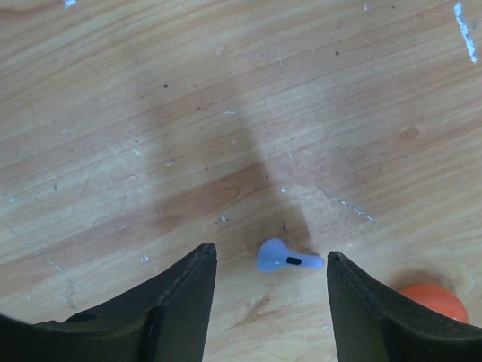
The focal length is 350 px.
- whats the distance gripper tips -> the orange disc at x=437, y=298
(A) 89 millimeters (B) 162 millimeters (C) 296 millimeters (D) 539 millimeters
- A
